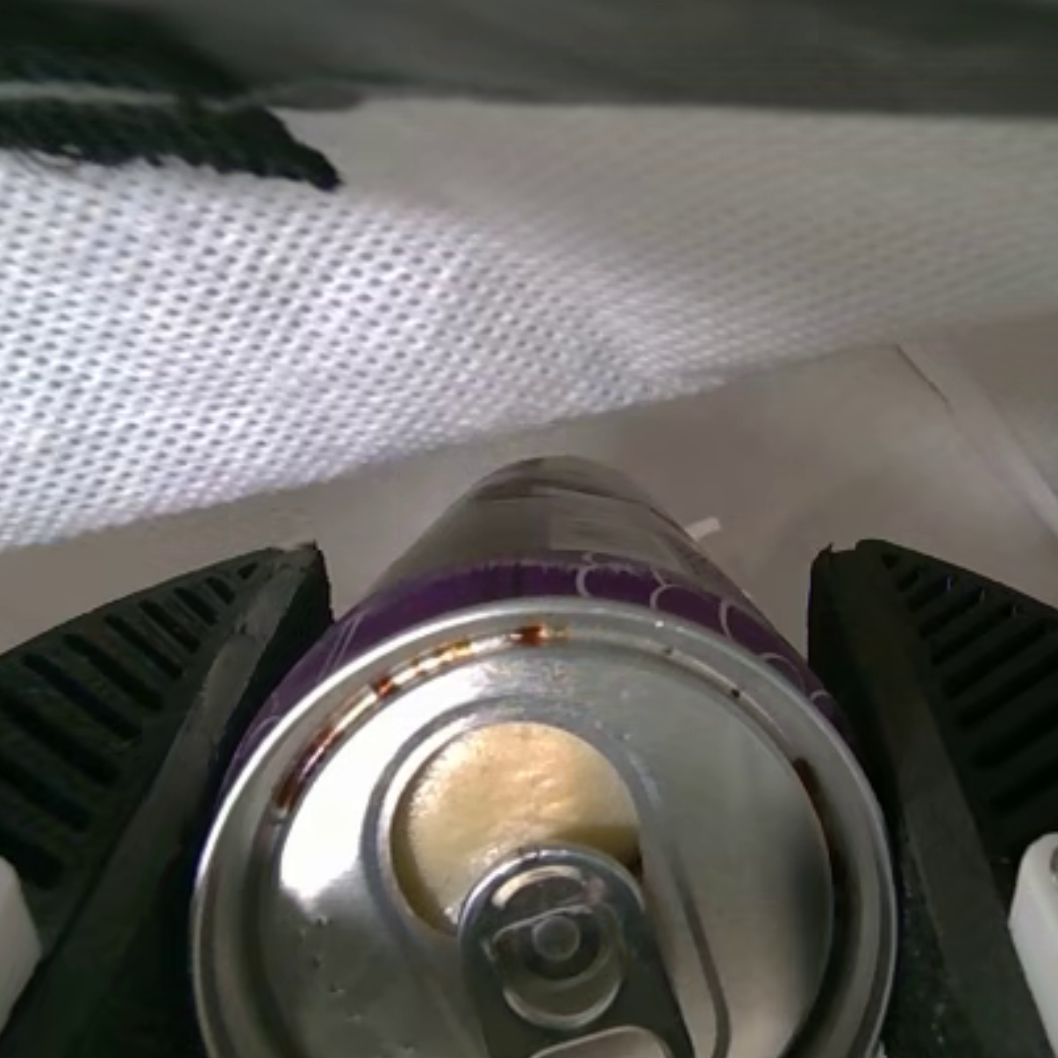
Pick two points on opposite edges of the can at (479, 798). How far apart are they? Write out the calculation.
Real size ≈ 5.0 cm
Edge pixels: (219, 798), (875, 798)
Size in pixels = 875 - 219 = 656 px
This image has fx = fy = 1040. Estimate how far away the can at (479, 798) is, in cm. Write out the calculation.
Depth = focal length * real size / size in pixels = 1040 * 5.0 / 656 = 7.9 cm
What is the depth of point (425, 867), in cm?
7.9
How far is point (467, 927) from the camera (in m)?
0.076
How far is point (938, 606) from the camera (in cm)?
10.2
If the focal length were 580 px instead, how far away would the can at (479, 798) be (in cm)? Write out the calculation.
Depth = focal length * real size / size in pixels = 580 * 5.0 / 656 = 4.4 cm
